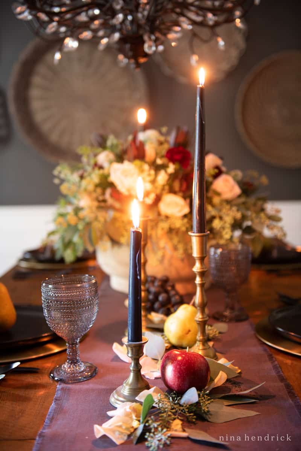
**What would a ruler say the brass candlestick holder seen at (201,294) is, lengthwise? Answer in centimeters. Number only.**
21

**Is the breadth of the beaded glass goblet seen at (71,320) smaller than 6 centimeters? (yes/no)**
no

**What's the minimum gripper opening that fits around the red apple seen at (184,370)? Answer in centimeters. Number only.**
8

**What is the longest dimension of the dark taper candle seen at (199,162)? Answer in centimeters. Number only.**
27

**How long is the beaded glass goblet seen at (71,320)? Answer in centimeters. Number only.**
18

